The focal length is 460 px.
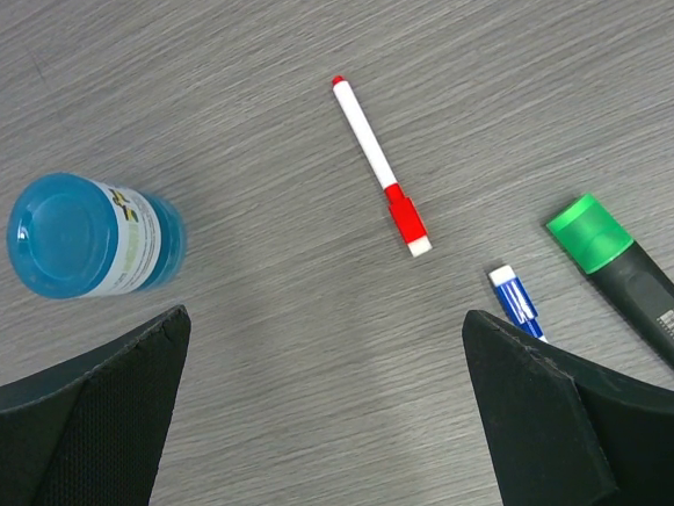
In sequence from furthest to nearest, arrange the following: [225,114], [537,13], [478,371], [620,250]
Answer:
[225,114] > [537,13] > [620,250] > [478,371]

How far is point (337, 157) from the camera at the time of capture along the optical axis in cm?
26.8

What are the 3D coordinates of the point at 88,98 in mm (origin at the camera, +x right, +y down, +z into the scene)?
(-169, -105, 310)

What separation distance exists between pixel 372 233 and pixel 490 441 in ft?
0.499

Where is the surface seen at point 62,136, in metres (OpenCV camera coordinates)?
(-0.190, -0.081, 0.315)

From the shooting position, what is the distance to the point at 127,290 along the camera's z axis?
25.7cm

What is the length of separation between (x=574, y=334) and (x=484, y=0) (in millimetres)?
188

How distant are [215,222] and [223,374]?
95 millimetres

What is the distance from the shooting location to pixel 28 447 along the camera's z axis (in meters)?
0.070

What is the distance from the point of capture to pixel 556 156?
23.9cm

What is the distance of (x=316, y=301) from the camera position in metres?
0.269

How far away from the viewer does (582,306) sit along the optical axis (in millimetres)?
235

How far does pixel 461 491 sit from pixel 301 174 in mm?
202

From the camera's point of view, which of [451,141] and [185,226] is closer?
[451,141]

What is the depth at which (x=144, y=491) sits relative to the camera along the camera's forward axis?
0.113m

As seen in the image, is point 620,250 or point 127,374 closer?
point 127,374

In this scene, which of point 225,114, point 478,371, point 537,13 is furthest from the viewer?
point 225,114

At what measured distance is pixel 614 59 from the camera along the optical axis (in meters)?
0.234

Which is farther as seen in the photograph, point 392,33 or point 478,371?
point 392,33

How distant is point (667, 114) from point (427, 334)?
0.167 m

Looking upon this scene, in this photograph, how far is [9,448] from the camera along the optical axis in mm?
66

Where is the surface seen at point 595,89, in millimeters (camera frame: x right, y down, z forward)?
(135, -85, 235)
